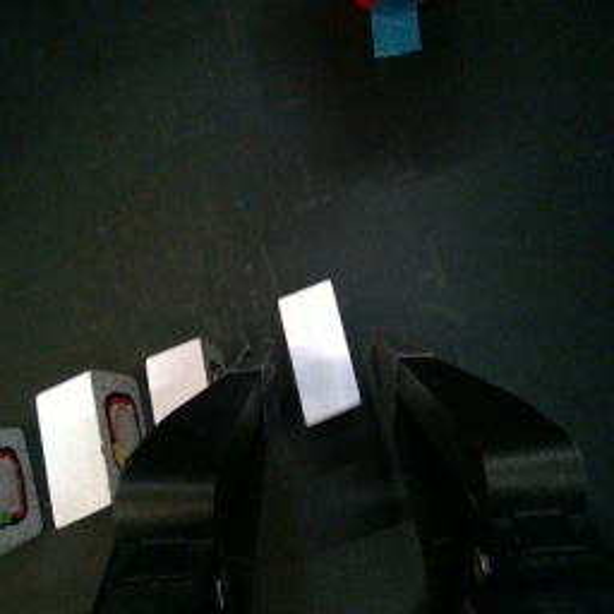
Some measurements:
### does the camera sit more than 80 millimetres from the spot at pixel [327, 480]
yes

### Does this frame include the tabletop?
yes

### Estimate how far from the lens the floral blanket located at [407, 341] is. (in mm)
floral blanket not found

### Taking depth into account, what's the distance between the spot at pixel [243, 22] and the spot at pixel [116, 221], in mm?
104

